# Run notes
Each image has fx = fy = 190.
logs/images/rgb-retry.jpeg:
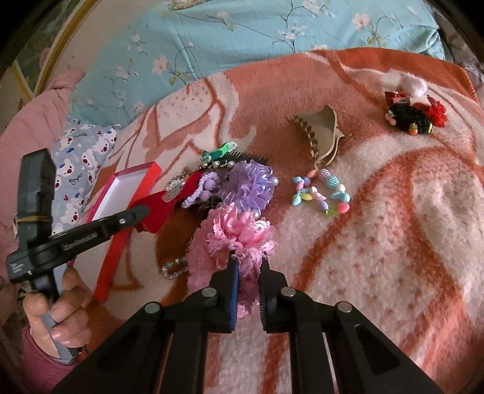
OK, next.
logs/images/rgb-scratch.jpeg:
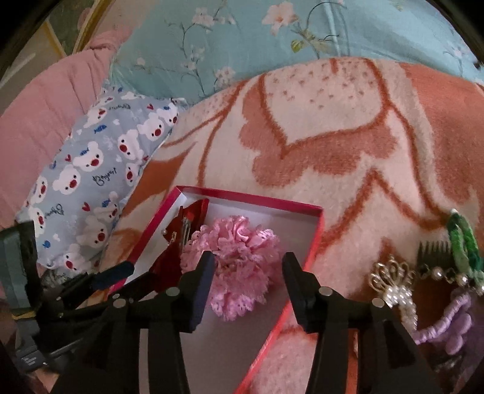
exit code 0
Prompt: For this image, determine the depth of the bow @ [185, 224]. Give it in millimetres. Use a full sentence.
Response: The range from the camera to the bow @ [185, 224] is 213 mm.

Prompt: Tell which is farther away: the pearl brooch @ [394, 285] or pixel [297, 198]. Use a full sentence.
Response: Between pixel [297, 198] and the pearl brooch @ [394, 285], the one that lies farther from the camera is pixel [297, 198].

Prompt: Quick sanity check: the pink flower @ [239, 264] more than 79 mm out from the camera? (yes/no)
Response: Yes.

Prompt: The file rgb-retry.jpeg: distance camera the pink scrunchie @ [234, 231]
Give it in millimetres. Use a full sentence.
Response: The distance between the lens and the pink scrunchie @ [234, 231] is 117 mm.

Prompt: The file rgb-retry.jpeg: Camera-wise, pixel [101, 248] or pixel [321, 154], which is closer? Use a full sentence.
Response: Of pixel [101, 248] and pixel [321, 154], the camera is closer to pixel [321, 154].

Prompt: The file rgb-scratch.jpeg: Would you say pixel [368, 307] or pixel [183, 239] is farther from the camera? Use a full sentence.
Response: Comparing how far pixel [368, 307] and pixel [183, 239] are from the camera, the farther is pixel [183, 239].

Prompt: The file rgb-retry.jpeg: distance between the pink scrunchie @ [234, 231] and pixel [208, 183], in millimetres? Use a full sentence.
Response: The estimated distance from pixel [208, 183] to the pink scrunchie @ [234, 231] is 146 mm.

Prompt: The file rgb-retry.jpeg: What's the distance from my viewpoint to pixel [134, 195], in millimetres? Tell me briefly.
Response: The distance between the lens and pixel [134, 195] is 294 mm.

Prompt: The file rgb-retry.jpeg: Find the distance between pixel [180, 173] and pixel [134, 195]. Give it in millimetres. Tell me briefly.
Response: Straight-line distance, pixel [180, 173] to pixel [134, 195]: 96 mm.

